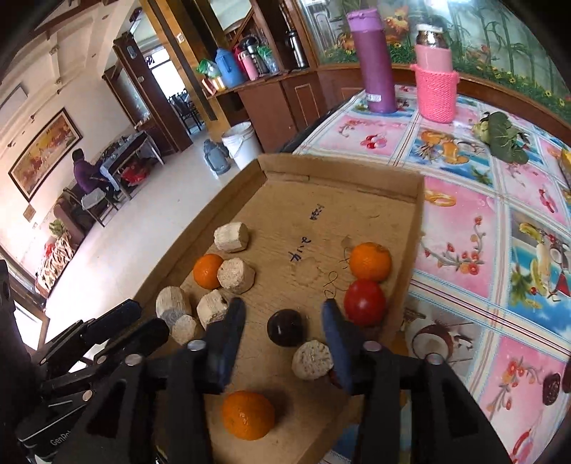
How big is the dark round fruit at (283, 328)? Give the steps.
Actual size ≈ 2.5 cm
Edge pixels: (266, 328), (303, 328)
Size in pixels = 303 - 266 = 37 px
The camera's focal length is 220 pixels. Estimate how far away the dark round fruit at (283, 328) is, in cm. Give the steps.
Distance from the camera = focal length · actual size / size in pixels = 220 · 2.5 / 37 = 14.9 cm
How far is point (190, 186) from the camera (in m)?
2.107
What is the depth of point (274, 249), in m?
0.207
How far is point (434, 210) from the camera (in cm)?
17.9
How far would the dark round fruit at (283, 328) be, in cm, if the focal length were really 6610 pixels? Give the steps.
Distance from the camera = focal length · actual size / size in pixels = 6610 · 2.5 / 37 = 446.6 cm
